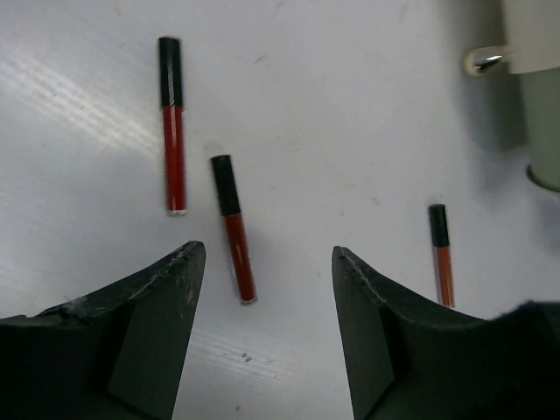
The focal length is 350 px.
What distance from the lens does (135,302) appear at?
0.082 m

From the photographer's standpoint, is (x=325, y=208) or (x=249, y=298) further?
(x=325, y=208)

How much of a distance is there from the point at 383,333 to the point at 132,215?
176mm

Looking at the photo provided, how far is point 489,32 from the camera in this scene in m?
0.313

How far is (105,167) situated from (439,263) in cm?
28.8

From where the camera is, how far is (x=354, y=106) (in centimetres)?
26.2

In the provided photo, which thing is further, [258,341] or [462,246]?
[462,246]

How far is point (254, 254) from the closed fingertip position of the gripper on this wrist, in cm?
9.6

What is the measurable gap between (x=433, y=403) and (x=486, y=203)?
343 mm

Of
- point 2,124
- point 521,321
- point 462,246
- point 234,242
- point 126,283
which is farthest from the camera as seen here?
point 462,246

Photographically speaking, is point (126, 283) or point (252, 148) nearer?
point (126, 283)

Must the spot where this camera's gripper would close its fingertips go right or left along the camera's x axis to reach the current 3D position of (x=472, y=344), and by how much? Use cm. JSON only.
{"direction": "right", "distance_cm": 3.1}

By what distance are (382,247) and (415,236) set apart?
3.8cm

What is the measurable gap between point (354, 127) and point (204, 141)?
11.7 cm

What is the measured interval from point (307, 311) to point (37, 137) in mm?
211

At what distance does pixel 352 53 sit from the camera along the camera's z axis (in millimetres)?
255

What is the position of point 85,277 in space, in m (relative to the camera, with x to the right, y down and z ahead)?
(-0.114, 0.038, 0.200)

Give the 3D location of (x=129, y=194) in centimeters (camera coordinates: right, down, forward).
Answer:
(-9.0, -1.1, 20.4)

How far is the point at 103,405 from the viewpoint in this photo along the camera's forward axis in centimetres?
7.1

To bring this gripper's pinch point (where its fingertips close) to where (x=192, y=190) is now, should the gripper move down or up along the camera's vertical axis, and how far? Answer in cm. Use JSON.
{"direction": "up", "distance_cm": 3.1}

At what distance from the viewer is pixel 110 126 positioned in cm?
19.5

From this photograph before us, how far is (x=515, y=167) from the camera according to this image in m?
0.357

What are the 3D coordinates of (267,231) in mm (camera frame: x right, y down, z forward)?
(-9, 13, 245)

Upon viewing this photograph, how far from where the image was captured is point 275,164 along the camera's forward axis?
0.791ft

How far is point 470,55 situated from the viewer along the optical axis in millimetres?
293

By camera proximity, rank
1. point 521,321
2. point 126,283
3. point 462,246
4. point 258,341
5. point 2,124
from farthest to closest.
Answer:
point 462,246 → point 258,341 → point 2,124 → point 126,283 → point 521,321

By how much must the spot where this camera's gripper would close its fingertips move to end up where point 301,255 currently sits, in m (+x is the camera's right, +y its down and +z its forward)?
(0.022, 0.015, 0.111)
